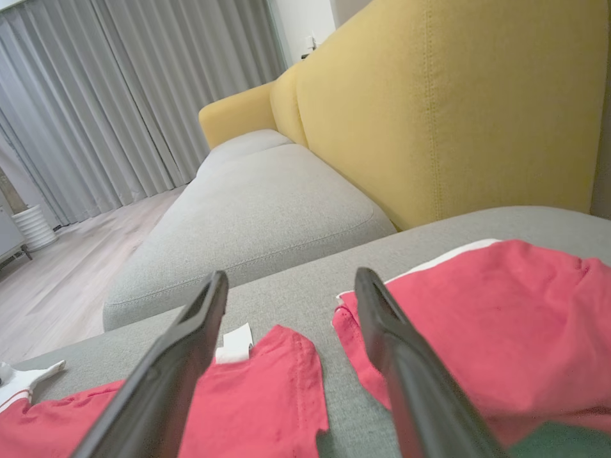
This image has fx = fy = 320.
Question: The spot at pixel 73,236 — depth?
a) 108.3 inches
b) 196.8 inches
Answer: a

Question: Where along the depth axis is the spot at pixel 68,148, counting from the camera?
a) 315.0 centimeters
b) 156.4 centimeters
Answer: a

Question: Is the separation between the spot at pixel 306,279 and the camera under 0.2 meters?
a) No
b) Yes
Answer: a

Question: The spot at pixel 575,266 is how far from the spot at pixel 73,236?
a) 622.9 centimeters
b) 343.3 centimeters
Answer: b

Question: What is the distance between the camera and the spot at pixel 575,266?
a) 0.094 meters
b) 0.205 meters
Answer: b

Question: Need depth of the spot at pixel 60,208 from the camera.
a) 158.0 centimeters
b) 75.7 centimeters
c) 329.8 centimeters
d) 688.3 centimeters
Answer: c

